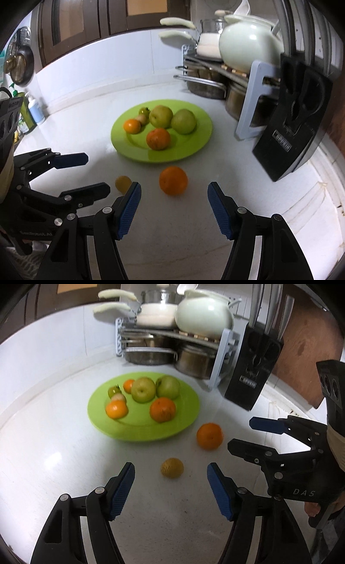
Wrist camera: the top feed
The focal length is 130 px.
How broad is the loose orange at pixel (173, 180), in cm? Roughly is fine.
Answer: I'd say 4 centimetres.
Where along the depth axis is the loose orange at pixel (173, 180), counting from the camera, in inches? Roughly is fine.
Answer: Maybe 7 inches.
